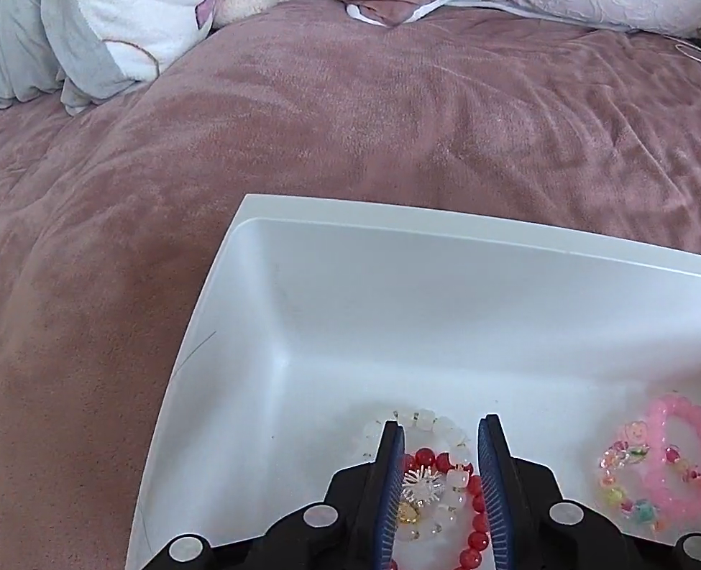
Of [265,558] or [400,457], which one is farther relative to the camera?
[400,457]

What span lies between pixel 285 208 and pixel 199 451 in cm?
9.4

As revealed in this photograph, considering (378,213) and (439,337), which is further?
(439,337)

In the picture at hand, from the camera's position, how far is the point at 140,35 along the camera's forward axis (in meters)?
0.432

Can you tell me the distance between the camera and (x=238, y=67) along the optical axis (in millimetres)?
413

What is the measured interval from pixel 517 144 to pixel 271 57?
0.273m

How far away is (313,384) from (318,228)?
0.098 metres

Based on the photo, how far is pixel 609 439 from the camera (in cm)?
19.9

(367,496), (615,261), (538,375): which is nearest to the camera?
(367,496)

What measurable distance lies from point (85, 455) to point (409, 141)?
1.111 ft

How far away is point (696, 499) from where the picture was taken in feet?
0.547

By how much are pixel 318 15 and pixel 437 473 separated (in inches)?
22.29

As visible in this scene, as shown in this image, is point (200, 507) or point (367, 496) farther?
point (200, 507)

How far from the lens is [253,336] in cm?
19.0

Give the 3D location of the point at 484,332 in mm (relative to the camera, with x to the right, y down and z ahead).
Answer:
(63, 22, 200)

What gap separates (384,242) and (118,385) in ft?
0.517

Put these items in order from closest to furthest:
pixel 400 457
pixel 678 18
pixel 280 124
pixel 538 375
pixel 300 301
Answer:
1. pixel 400 457
2. pixel 300 301
3. pixel 538 375
4. pixel 280 124
5. pixel 678 18

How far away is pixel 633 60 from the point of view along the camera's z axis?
509 mm

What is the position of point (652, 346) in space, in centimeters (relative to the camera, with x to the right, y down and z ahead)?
(15.5, 3.0, 18.9)

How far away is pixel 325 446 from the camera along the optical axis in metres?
0.209

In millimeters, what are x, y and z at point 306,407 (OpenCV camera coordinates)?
(-24, 63, 223)

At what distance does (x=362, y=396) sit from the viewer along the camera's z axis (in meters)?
0.225

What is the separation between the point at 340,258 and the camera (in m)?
0.176
